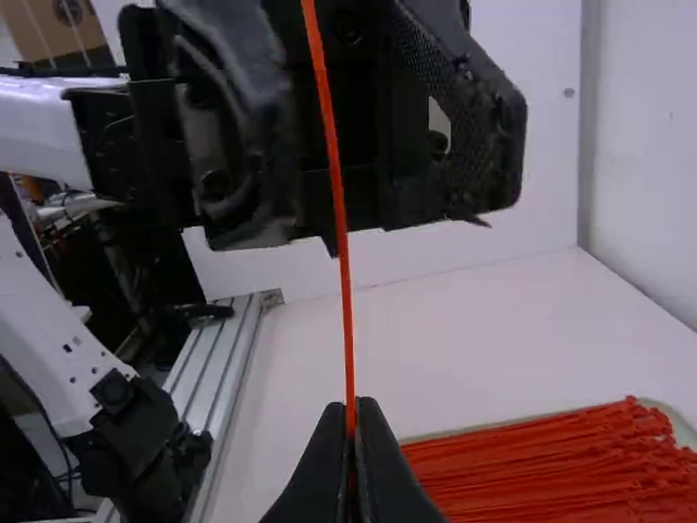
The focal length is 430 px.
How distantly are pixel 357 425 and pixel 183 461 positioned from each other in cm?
49.4

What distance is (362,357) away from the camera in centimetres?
68.4

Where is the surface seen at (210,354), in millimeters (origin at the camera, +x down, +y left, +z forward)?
(148, 233, 715)

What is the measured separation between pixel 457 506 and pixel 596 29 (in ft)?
2.519

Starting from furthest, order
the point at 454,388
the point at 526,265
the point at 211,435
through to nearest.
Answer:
the point at 526,265, the point at 454,388, the point at 211,435

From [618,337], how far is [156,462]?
61.8 centimetres

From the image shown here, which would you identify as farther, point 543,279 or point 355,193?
point 543,279

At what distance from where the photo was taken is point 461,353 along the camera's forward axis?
0.646 meters

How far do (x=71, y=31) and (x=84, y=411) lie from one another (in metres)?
2.694

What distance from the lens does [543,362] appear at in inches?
23.48

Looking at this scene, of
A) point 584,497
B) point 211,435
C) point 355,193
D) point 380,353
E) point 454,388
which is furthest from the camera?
point 380,353

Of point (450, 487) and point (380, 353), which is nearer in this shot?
point (450, 487)

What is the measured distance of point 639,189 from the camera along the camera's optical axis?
690 millimetres

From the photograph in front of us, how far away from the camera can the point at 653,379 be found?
1.751ft

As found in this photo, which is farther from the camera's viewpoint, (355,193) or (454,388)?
(454,388)

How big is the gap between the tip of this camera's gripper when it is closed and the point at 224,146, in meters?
0.075

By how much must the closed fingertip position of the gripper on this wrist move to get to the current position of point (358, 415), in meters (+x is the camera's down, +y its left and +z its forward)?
(-0.006, -0.001, -0.013)

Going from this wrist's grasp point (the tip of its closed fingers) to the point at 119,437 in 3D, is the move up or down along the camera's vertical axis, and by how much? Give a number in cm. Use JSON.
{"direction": "down", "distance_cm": 11.3}

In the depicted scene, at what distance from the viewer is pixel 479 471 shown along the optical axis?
461 mm

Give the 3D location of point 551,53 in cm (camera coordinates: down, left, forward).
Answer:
(-36.6, -34.7, 72.8)

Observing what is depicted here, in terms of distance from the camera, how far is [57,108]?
214 millimetres

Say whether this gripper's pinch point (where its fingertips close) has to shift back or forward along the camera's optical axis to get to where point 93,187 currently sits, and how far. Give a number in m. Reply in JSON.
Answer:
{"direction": "forward", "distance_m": 0.130}

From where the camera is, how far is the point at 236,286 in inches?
34.59

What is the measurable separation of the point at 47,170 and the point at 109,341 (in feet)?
6.836

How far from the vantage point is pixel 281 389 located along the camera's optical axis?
25.72 inches

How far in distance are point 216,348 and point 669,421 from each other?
63.9 cm

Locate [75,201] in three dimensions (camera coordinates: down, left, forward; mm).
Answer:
(-251, 1051, 1622)
